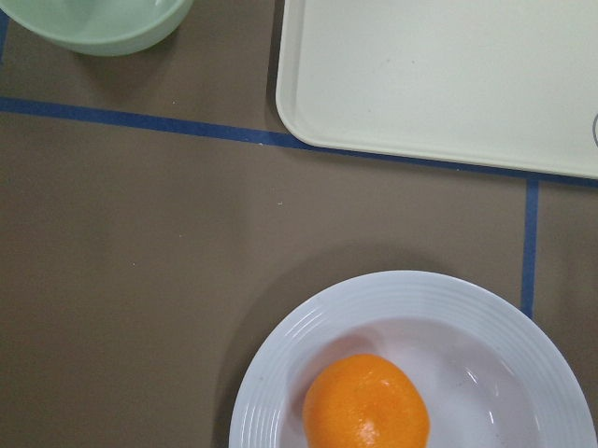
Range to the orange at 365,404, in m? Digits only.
0.254
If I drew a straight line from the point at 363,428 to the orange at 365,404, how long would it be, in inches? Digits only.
0.5
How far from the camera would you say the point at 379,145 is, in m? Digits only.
0.318
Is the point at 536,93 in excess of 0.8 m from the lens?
No
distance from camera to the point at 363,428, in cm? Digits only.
24.9
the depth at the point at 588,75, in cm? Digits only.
34.4
